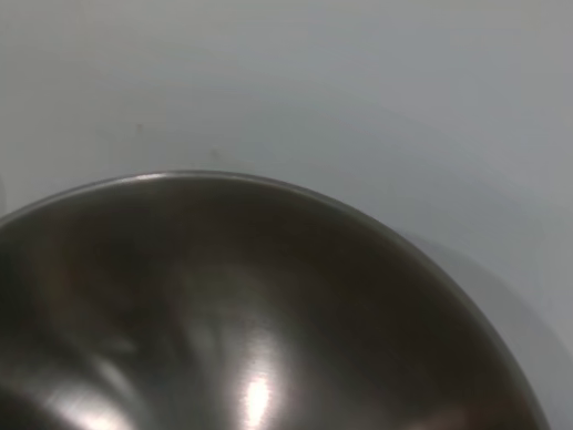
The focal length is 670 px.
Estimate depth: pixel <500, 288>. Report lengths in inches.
~10.4 inches
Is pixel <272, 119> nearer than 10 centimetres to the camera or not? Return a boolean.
False
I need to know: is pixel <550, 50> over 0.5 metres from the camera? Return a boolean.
False
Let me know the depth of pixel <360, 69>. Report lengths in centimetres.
~32.7 centimetres
